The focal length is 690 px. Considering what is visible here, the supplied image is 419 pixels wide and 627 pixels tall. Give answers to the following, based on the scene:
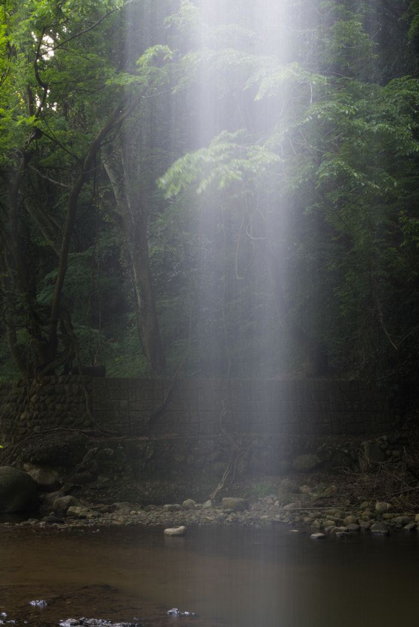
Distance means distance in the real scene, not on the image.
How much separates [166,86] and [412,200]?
563 centimetres

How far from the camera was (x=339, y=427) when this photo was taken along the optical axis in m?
14.0

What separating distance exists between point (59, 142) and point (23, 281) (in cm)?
329

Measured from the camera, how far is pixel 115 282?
2296 centimetres

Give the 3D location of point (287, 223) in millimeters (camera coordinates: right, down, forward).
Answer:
(1717, -1976, 14863)

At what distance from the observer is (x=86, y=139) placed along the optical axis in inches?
607

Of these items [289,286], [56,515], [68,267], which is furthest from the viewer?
[68,267]

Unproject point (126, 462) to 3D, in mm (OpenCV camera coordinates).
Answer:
(-1589, 2859, 13306)

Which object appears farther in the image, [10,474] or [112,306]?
[112,306]

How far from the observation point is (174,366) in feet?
64.6

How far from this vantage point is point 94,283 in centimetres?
2225

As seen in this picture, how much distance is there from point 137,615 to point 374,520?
5376 mm

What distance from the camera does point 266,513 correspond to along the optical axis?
1100cm

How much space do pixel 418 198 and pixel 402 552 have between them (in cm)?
847

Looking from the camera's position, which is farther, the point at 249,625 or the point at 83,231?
the point at 83,231

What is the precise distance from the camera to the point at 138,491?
12.6m

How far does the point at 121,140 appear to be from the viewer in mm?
15105

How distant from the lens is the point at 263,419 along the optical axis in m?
13.6

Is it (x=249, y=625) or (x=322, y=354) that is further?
(x=322, y=354)

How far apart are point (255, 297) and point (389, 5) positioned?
836 centimetres

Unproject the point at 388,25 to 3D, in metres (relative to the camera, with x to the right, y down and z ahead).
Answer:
(4.64, -7.48, 17.42)

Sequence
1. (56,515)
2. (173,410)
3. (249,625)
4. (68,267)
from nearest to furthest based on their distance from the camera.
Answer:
(249,625), (56,515), (173,410), (68,267)

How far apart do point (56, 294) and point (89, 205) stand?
7879 millimetres
